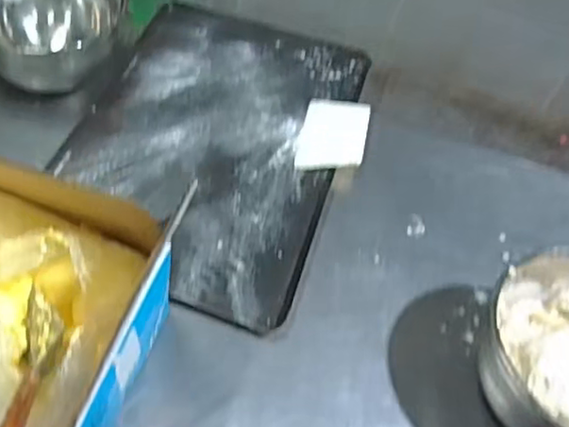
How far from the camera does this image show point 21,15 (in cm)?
93.7

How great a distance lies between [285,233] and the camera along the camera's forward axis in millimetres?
861

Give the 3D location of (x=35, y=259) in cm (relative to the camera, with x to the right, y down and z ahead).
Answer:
(-24.5, 4.6, 56.5)

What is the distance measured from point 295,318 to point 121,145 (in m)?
0.37

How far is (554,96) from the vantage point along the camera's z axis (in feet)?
7.00

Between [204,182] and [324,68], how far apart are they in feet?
1.11

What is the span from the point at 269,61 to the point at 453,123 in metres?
1.36

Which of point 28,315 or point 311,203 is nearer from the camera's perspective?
point 28,315

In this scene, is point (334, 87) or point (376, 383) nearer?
point (376, 383)

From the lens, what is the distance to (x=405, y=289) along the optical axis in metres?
0.85

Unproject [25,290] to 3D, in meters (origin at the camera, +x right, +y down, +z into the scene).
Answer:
(-0.277, 0.083, 0.613)

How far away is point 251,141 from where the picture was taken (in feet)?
3.15

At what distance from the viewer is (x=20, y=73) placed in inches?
35.89

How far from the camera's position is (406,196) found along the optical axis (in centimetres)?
95.2

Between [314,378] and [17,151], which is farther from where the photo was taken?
[17,151]

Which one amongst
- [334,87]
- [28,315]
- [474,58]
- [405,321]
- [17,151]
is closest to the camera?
[28,315]

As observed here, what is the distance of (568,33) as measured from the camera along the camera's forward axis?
6.722 ft

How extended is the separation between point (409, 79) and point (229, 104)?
144.1 cm

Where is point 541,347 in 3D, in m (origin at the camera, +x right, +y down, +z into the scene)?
(0.261, 0.141, 0.715)

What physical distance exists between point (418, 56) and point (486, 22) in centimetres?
23.1

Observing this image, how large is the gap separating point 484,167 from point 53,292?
675mm

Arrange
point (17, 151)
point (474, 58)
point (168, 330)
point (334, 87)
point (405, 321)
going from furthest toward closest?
point (474, 58)
point (334, 87)
point (17, 151)
point (405, 321)
point (168, 330)

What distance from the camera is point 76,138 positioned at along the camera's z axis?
35.45 inches
